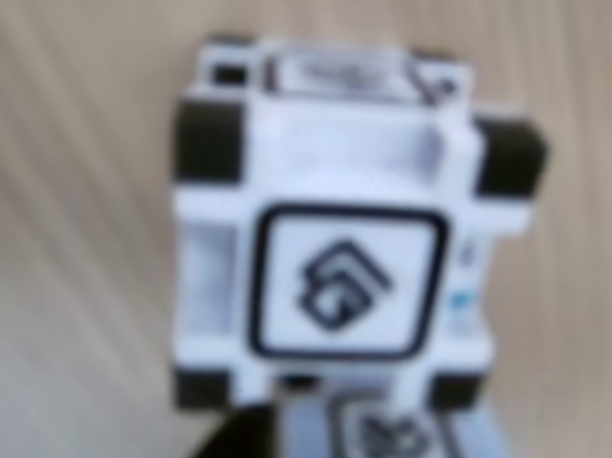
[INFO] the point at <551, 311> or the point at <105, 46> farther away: the point at <551, 311>
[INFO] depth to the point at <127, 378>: 147 mm
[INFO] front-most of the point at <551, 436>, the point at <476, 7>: the point at <476, 7>
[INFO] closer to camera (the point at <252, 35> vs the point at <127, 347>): the point at <252, 35>
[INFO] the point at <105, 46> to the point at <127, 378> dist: 102 mm
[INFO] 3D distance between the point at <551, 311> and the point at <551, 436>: 62 mm
